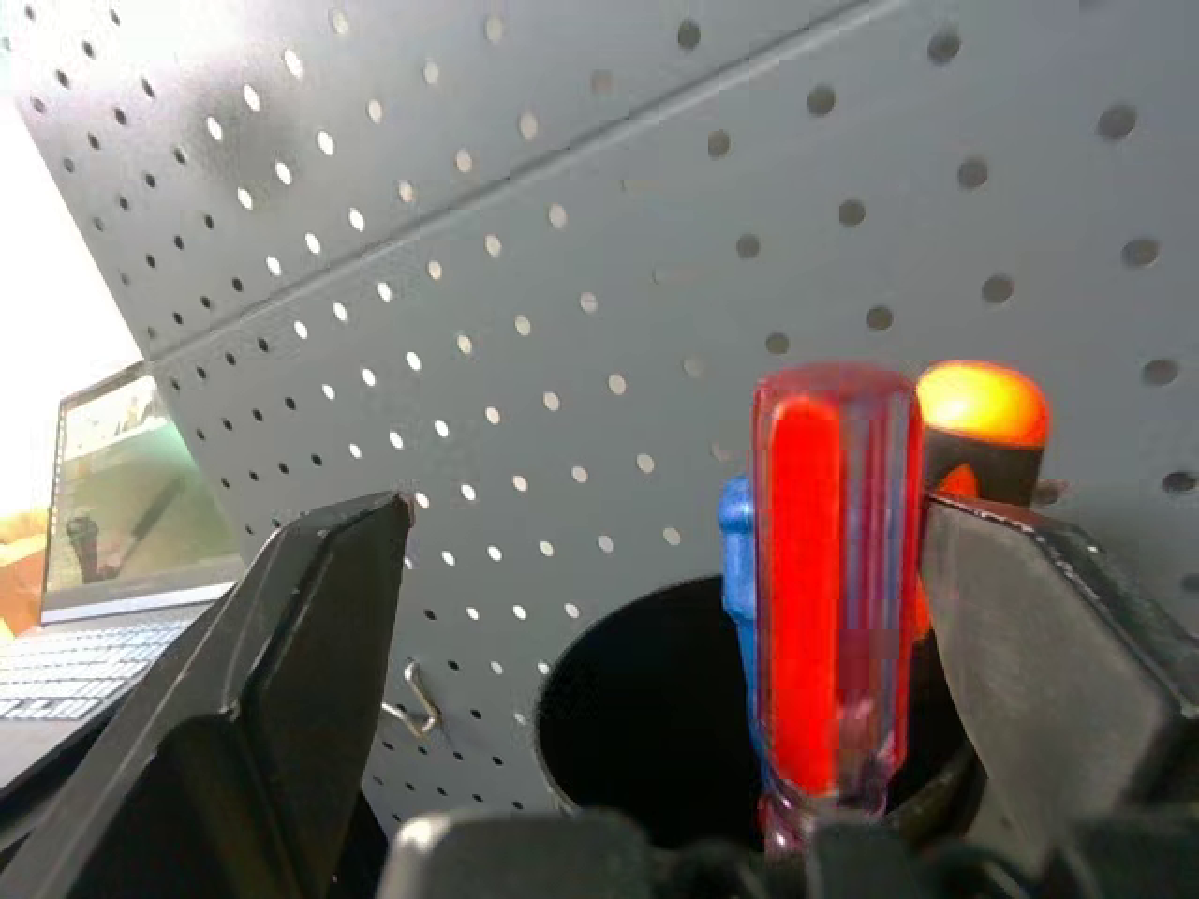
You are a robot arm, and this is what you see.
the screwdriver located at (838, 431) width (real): 2.1 cm.
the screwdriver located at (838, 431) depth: 9.2 cm.
